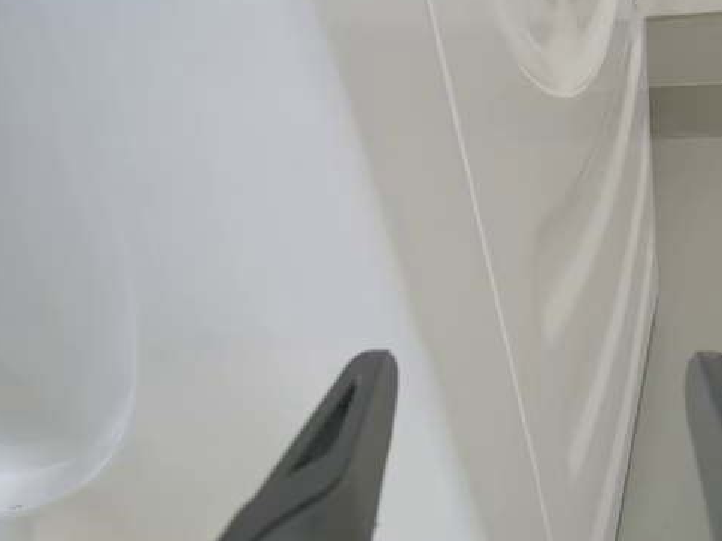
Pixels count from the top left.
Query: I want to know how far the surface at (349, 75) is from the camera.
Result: roughly 14.6 centimetres
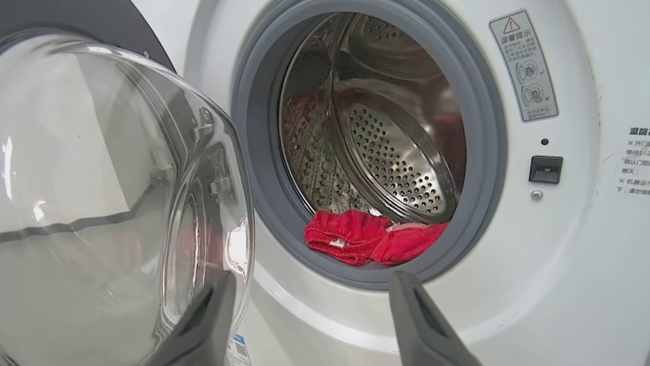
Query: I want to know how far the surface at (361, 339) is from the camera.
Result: roughly 48.7 centimetres
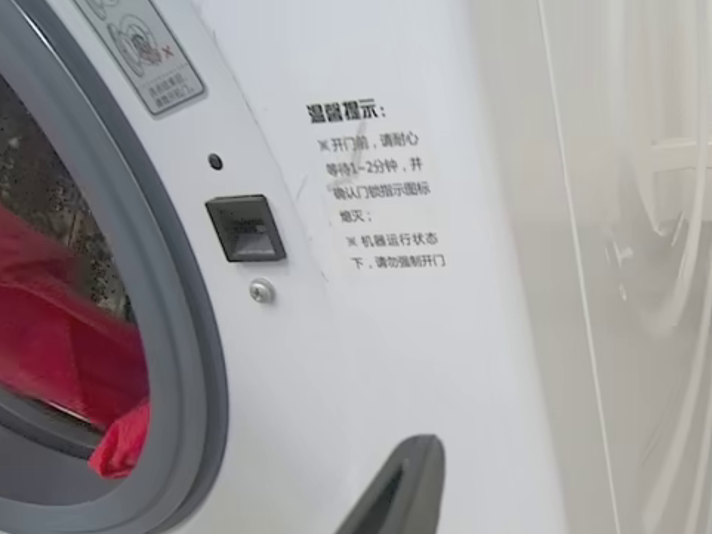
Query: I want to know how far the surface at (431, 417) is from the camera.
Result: roughly 22.7 centimetres
